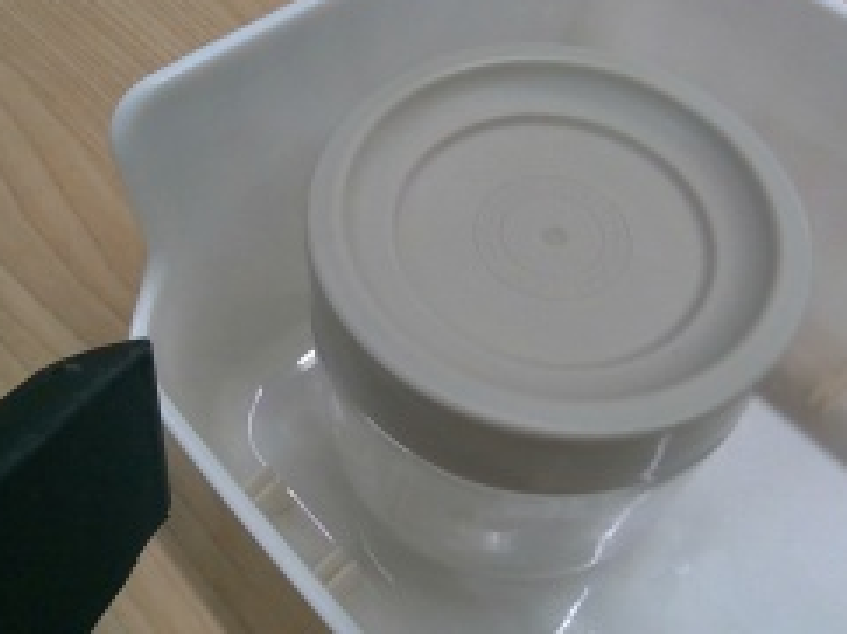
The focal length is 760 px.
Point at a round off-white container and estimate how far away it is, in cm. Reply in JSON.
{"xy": [561, 260], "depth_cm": 12.1}
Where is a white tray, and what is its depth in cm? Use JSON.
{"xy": [764, 632], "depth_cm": 17.1}
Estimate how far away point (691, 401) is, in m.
0.103
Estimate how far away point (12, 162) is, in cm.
23.9
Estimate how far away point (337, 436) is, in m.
0.190
